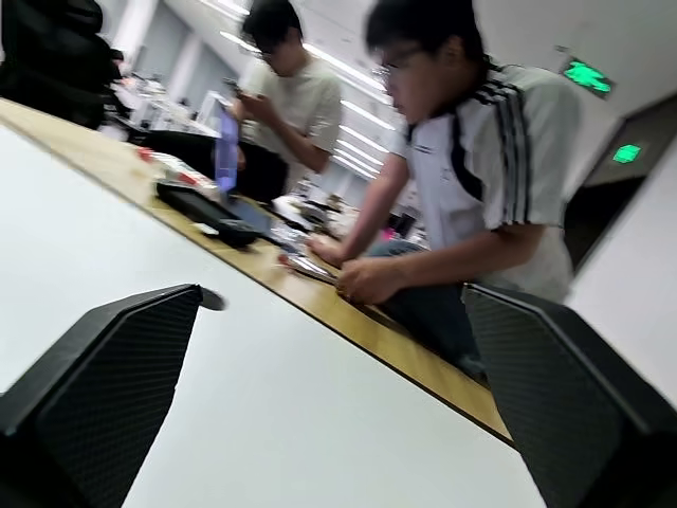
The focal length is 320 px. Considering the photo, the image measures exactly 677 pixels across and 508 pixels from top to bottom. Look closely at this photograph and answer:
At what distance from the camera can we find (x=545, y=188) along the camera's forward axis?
0.614 metres

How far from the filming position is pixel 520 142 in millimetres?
622

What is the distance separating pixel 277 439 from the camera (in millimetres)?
235

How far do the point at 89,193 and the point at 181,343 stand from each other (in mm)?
499

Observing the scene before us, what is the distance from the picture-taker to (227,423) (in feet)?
0.733

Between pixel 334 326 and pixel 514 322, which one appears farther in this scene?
pixel 334 326

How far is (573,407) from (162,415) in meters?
0.093

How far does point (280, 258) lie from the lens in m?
0.631

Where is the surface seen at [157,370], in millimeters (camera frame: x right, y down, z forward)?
(-45, 24, 81)

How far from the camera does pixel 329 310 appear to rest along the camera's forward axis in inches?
21.62

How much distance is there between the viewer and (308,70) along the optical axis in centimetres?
128.6

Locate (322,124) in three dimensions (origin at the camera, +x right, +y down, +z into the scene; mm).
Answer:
(-60, -609, 1315)

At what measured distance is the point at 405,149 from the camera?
0.889 m

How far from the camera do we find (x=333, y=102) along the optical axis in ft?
4.276

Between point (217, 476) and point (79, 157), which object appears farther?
point (79, 157)

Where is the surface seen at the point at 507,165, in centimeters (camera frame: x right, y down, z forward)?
(33.9, -21.4, 64.1)

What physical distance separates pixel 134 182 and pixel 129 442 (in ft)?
2.214

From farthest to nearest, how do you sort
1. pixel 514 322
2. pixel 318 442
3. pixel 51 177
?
pixel 51 177, pixel 318 442, pixel 514 322

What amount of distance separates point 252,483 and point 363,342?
31.7 cm

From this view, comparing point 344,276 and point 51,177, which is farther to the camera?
point 344,276

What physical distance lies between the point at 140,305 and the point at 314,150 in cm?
136.0

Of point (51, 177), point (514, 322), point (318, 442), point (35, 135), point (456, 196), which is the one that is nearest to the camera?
point (514, 322)

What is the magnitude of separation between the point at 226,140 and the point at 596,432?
91.0 centimetres
